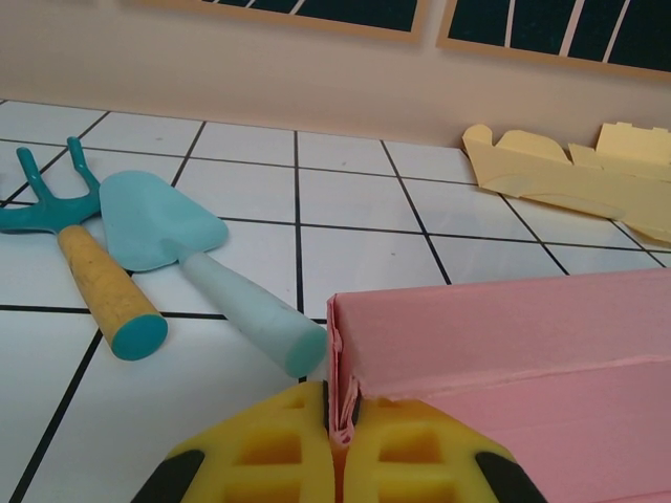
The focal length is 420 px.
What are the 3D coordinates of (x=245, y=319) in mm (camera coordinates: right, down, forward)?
(-41, 30, 193)

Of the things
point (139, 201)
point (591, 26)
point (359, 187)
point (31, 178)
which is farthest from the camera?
point (591, 26)

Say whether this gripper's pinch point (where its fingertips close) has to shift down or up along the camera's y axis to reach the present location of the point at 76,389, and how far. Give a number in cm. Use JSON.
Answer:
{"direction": "down", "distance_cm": 2.4}

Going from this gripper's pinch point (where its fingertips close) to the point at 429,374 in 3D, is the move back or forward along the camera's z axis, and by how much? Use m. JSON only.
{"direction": "back", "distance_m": 0.018}

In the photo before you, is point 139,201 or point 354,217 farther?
point 354,217

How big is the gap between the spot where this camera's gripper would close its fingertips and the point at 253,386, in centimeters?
10.7

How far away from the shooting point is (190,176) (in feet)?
1.135

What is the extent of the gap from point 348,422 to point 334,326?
0.026 m

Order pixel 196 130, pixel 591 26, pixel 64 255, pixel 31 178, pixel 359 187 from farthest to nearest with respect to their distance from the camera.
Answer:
pixel 591 26 > pixel 196 130 > pixel 359 187 > pixel 31 178 > pixel 64 255

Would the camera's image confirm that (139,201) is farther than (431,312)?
Yes

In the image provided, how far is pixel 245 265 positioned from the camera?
0.857 feet

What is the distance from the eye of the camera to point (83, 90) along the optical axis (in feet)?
1.513

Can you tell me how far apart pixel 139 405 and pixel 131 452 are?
0.068 ft

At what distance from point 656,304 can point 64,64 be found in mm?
552

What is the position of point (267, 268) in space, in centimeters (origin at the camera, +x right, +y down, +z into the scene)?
(-4.1, 0.9, 26.1)

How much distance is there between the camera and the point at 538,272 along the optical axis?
0.991 ft

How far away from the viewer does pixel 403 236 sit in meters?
0.317

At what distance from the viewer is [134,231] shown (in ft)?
0.832

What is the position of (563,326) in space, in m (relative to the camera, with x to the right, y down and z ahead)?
(0.051, 0.016, 0.090)

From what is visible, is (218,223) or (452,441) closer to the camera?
(452,441)

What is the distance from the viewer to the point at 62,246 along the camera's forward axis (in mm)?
230

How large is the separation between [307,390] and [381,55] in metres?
0.462

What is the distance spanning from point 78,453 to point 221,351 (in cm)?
6.9

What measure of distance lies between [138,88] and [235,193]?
23.7 cm

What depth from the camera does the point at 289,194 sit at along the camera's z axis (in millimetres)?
345

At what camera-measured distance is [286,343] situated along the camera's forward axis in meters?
0.175

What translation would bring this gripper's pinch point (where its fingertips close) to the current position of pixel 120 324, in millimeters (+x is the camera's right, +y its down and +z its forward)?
(-94, -3, 86)
